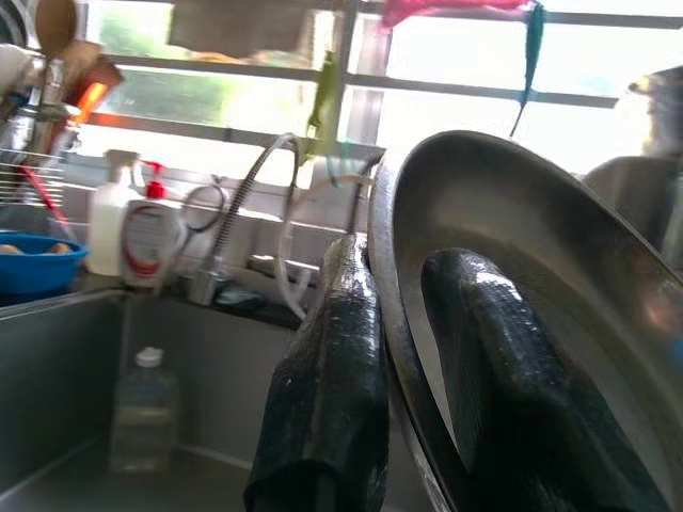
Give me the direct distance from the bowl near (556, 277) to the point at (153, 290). approximately 59.7 cm
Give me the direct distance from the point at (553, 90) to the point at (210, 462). approximately 73.7 cm
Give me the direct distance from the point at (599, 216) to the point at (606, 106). approximately 49.6 cm
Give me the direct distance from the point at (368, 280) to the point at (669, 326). approximately 17.5 cm
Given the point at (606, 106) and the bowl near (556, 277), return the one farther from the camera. the point at (606, 106)
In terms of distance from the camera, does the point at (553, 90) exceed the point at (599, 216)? yes
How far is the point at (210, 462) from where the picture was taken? approximately 63.1 cm
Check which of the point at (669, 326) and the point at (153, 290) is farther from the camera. the point at (153, 290)
